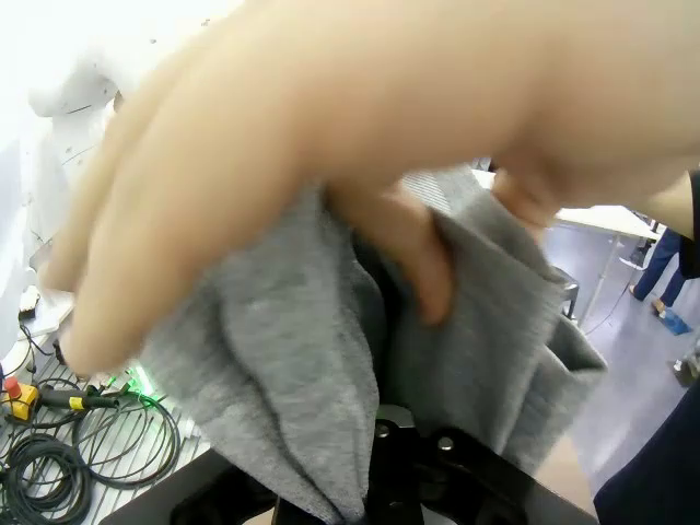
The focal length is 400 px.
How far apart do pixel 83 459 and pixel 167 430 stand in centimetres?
19.7

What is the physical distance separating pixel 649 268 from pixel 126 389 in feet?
11.541

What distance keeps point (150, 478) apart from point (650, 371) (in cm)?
275.0

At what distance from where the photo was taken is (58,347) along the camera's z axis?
77.2 cm

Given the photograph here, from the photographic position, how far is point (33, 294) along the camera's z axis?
33.11 inches

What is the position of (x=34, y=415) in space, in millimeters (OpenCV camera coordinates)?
(-693, 311, 627)

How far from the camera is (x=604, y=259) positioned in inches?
136.76

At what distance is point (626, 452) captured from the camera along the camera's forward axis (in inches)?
58.72

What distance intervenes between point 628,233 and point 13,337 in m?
2.388

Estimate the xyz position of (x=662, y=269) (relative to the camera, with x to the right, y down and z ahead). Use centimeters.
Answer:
(255.4, -2.9, 253.3)

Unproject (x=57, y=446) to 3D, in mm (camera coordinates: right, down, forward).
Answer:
(-579, 343, 573)

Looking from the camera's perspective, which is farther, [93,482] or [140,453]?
[140,453]

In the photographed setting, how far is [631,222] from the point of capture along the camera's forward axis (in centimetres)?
177.9

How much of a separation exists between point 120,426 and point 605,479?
1.888m

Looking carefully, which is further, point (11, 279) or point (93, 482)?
point (11, 279)

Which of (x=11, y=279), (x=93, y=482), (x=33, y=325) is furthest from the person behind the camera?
(x=33, y=325)

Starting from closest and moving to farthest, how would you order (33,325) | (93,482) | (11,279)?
1. (93,482)
2. (11,279)
3. (33,325)

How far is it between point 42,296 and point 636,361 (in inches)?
120.93

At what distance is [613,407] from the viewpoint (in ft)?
5.810

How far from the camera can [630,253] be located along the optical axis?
340.7cm

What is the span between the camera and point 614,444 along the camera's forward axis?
5.057 feet

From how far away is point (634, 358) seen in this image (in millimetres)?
2142
